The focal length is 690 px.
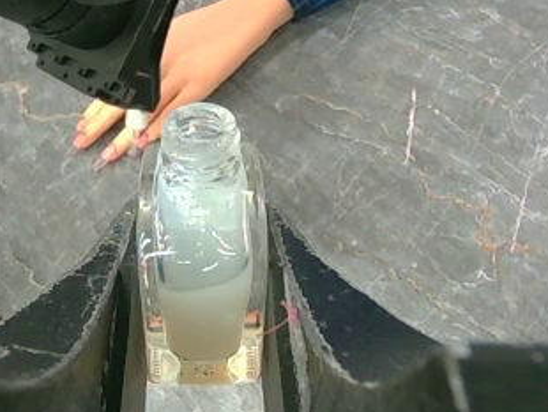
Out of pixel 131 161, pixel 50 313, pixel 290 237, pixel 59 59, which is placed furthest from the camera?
pixel 131 161

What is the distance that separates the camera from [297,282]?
11.3 centimetres

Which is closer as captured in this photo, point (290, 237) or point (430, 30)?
point (290, 237)

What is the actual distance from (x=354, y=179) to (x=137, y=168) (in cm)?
16.2

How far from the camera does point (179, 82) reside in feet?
1.707

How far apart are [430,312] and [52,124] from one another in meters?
0.331

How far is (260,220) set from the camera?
0.116m

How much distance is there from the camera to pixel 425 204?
0.459 metres

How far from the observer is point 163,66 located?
522mm

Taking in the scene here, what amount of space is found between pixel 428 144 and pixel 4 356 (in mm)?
430

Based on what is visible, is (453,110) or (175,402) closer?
(175,402)

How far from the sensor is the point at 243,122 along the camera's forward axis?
1.713ft

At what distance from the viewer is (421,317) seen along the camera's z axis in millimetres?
420

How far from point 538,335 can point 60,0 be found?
12.31 inches

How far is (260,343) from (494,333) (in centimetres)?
31.6

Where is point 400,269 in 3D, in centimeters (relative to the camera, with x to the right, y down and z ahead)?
(7.6, 3.8, 43.8)

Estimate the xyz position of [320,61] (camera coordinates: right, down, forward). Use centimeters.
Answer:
(3.7, -11.5, 54.3)

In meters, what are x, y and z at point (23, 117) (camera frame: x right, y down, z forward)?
(-0.212, -0.074, 0.566)

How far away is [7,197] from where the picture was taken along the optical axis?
1.710 feet

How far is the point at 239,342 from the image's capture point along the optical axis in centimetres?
11.9

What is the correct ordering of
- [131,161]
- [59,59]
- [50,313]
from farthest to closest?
[131,161], [59,59], [50,313]

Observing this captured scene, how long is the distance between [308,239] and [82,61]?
183 millimetres

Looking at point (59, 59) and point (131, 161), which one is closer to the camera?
point (59, 59)
